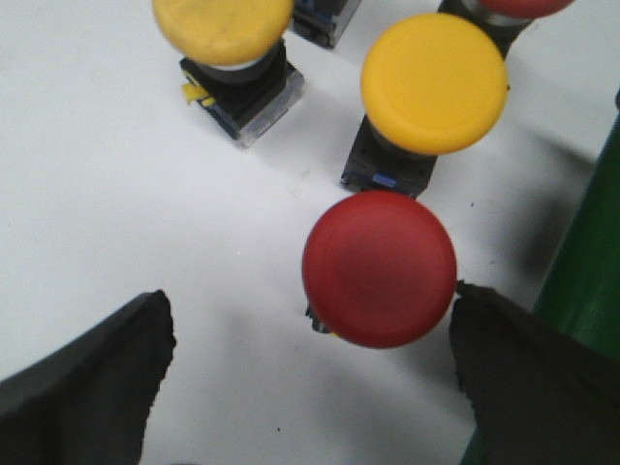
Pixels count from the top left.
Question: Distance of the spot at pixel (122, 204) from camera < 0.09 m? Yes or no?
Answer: No

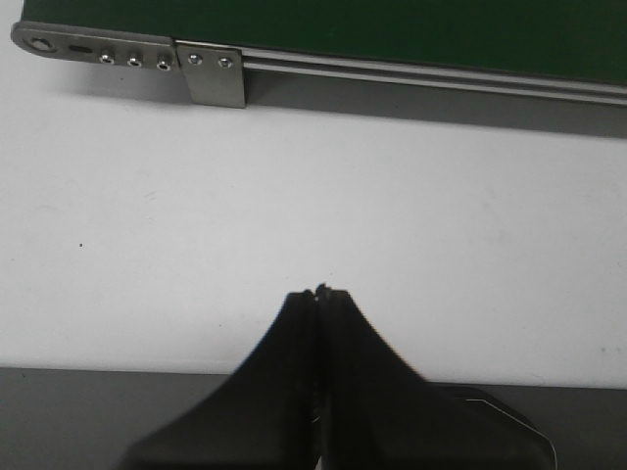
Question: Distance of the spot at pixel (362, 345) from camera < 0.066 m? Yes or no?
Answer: No

